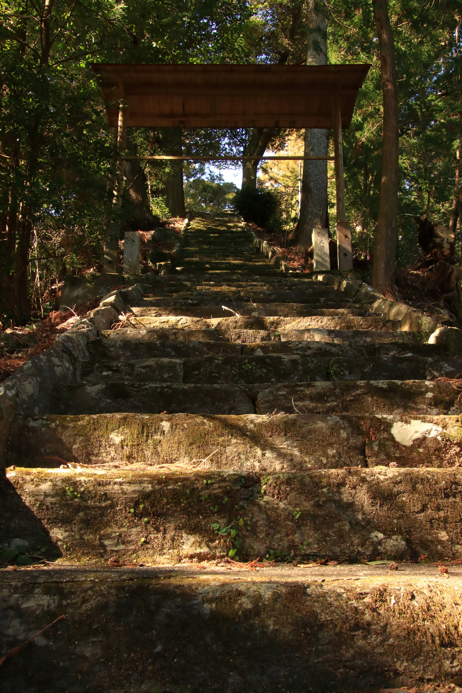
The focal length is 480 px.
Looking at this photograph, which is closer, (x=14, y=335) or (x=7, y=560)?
(x=7, y=560)

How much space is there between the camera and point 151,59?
9.98 m

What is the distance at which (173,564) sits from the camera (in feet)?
6.54

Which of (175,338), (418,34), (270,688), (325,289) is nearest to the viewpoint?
(270,688)

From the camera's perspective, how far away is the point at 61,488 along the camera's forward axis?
2.06m

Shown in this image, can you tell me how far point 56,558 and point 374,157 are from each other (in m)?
14.7

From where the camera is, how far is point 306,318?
15.6 feet

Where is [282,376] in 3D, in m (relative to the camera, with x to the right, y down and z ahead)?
(0.37, 0.22, 3.45)

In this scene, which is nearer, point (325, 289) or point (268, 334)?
point (268, 334)

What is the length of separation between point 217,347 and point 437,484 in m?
2.07

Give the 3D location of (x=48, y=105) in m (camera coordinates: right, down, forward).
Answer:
(-1.96, -2.60, 5.18)

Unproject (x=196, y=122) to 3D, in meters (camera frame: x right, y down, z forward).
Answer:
(-0.64, -4.09, 8.78)

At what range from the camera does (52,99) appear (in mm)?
5184

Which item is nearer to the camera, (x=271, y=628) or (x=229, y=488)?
(x=271, y=628)

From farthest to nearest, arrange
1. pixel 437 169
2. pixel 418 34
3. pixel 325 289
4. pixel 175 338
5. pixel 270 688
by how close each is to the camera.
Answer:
pixel 437 169, pixel 418 34, pixel 325 289, pixel 175 338, pixel 270 688

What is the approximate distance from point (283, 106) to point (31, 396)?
7.52m

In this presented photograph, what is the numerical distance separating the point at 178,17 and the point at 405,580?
11307 millimetres

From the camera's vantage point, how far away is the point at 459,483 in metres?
2.12

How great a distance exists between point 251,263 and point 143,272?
2791 mm

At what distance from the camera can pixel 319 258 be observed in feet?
26.4

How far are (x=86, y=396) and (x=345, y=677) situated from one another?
212 centimetres

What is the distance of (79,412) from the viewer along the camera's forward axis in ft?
9.69

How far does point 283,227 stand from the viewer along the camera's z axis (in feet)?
58.0
